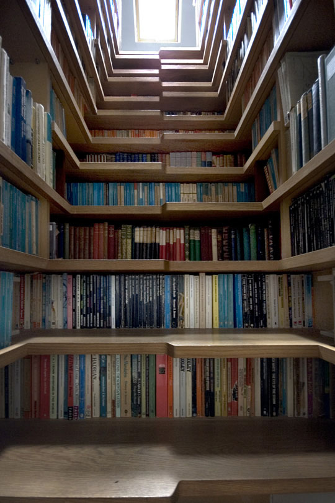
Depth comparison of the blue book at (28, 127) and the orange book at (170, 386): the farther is the orange book.
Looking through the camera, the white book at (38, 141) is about 106.5 centimetres away.
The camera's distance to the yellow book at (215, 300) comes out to 124.0 centimetres.
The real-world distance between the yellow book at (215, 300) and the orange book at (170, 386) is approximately 30.8 centimetres.
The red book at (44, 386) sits 115.6 centimetres from the camera.
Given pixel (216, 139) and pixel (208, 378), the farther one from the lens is pixel (216, 139).
